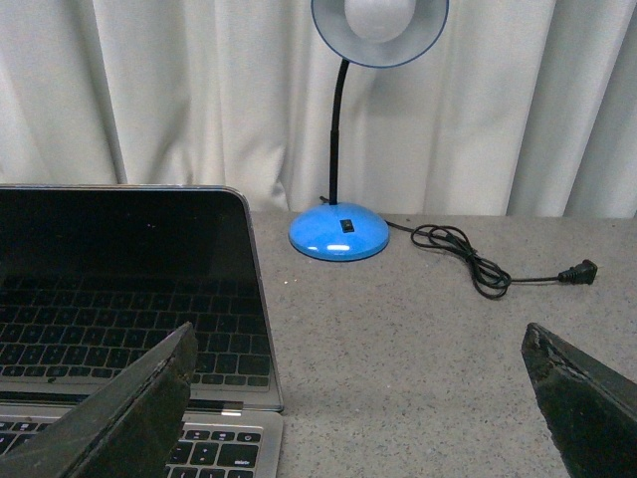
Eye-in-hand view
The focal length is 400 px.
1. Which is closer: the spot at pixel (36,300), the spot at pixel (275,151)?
the spot at pixel (36,300)
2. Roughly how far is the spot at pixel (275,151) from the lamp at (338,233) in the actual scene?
17.3 cm
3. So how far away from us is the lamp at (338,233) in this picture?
54.6 cm
